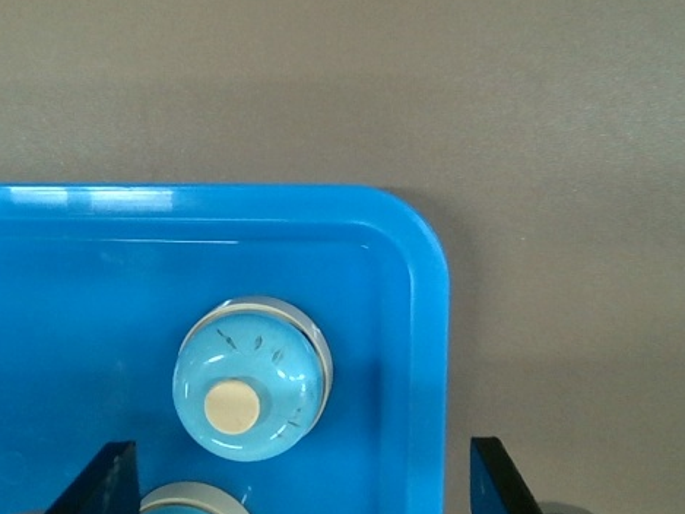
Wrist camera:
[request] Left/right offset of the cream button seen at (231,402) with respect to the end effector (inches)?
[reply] left: 1.1
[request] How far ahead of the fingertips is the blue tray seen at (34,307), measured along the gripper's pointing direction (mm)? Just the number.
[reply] 90
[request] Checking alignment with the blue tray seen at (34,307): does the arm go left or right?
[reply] left
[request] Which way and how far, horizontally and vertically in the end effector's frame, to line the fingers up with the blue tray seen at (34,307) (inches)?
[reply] left: 4.9, up: 0.8
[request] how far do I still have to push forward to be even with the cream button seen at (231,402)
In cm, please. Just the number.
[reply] 3.5
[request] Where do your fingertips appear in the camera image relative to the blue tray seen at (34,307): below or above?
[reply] below
